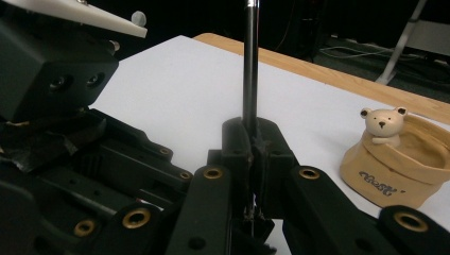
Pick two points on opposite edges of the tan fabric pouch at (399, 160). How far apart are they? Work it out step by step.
Actual size ≈ 9.8 cm
Edge pixels: (381, 206), (417, 116)
Size in the image = √((417 - 381)² + (206 - 116)²) = 97 px
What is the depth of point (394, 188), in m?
0.216
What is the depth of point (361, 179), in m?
0.239
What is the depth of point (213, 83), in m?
0.437
